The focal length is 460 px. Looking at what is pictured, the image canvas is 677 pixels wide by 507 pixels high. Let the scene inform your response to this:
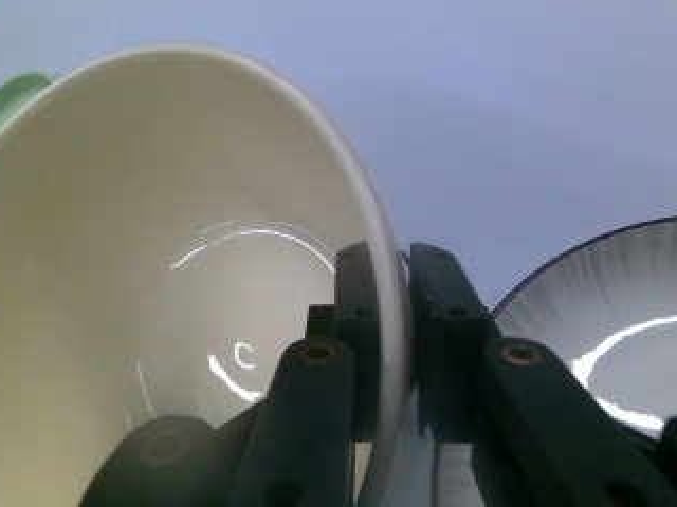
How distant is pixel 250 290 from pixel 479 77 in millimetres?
173

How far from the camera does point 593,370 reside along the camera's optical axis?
0.168 metres

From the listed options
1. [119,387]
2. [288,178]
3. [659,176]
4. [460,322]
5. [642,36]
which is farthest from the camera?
[642,36]

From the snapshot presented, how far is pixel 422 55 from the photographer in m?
0.254

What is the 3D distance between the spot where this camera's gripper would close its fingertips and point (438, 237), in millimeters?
105

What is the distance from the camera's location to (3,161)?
123 millimetres

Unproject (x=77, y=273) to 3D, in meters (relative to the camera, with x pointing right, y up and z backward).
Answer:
(-0.084, -0.007, -0.150)

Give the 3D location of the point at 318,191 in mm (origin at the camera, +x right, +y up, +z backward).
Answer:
(-5, 14, -107)

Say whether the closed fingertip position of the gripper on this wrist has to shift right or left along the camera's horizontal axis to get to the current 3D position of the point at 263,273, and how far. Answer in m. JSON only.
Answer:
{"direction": "left", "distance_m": 0.034}

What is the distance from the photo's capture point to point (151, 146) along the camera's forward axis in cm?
12.3

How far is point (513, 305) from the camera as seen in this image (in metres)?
0.160

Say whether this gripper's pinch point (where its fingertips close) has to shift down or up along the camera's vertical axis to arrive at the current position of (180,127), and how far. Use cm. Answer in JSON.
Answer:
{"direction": "up", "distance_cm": 3.7}

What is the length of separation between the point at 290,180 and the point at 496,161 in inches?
5.39

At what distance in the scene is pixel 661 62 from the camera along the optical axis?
210 millimetres

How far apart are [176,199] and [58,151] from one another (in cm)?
3.3

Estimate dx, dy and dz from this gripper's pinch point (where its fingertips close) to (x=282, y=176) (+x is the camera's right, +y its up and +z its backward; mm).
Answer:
(-26, 25, -1)

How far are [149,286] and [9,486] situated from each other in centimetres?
6.6

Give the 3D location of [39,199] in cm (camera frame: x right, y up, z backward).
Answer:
(-8.7, 1.6, -13.5)

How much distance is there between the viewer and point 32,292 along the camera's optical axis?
14.6 centimetres

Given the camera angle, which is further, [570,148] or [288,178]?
[570,148]

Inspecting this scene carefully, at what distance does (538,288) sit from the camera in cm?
16.1

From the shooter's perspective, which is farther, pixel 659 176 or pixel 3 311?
pixel 659 176

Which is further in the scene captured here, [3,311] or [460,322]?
[3,311]

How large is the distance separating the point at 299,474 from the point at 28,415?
134 millimetres

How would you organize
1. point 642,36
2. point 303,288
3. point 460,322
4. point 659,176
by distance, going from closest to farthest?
1. point 460,322
2. point 303,288
3. point 659,176
4. point 642,36

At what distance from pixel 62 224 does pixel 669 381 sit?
21.1 centimetres

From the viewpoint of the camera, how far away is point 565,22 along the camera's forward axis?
0.769 feet
